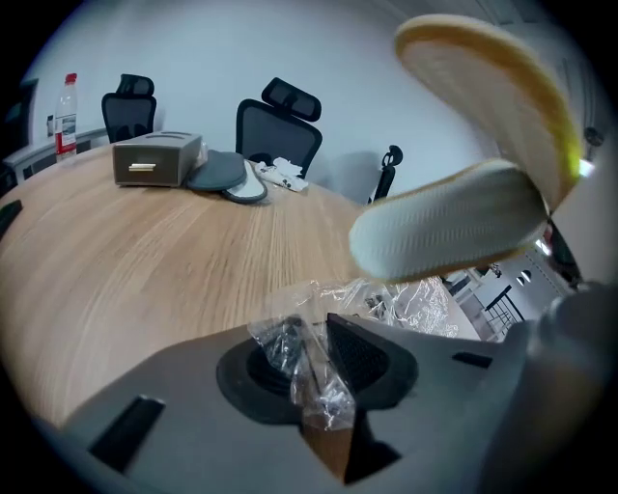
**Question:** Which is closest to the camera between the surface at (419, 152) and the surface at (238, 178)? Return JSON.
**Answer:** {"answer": "surface at (238, 178)"}

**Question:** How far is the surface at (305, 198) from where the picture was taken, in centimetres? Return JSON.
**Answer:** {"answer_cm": 38.5}

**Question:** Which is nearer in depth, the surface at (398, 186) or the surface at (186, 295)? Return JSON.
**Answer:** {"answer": "surface at (186, 295)"}

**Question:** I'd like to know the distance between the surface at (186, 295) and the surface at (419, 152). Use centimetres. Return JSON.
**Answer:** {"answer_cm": 200.0}

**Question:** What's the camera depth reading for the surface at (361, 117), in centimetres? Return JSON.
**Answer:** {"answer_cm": 99.8}

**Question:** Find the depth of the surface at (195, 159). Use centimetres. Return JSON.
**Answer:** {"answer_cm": 20.5}

